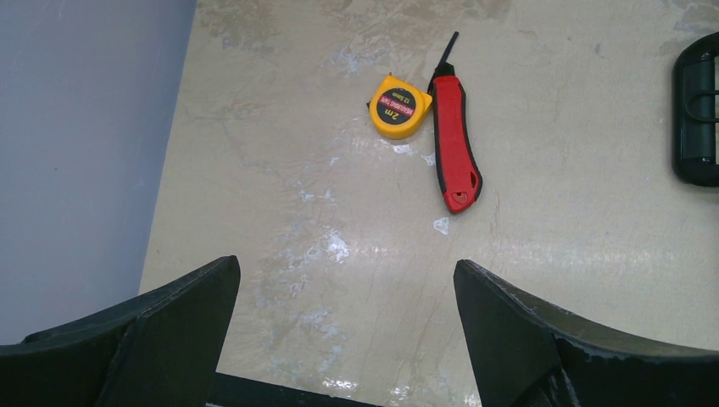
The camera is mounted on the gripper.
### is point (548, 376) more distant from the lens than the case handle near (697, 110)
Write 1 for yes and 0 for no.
0

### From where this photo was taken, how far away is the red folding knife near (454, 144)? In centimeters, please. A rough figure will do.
approx. 36 centimeters

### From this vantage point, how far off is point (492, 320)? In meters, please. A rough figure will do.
approx. 0.10 meters

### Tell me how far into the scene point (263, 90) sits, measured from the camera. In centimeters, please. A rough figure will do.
approx. 43 centimeters

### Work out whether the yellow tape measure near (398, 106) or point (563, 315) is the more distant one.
the yellow tape measure near (398, 106)

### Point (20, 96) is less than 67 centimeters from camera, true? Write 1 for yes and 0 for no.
1

